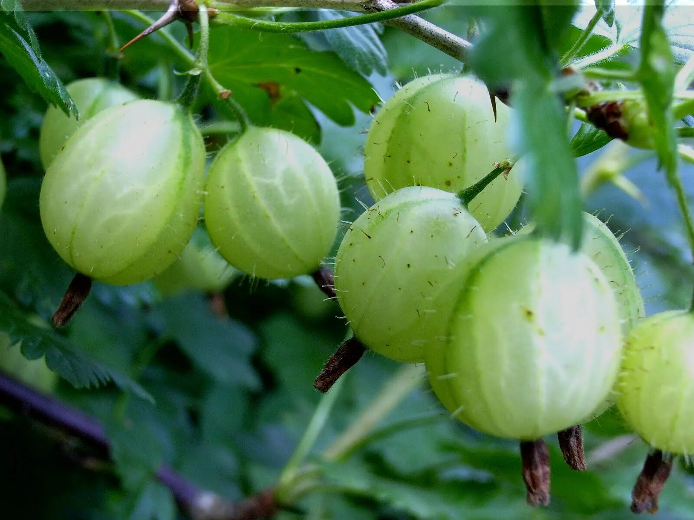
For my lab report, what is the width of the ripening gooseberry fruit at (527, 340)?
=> 0.7 inches
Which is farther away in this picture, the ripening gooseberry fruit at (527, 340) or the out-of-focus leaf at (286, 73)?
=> the out-of-focus leaf
